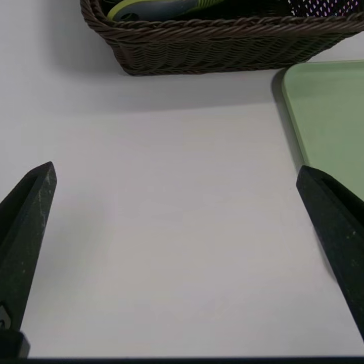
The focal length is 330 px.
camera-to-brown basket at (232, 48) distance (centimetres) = 34
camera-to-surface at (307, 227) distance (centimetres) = 34
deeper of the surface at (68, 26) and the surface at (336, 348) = surface at (68, 26)
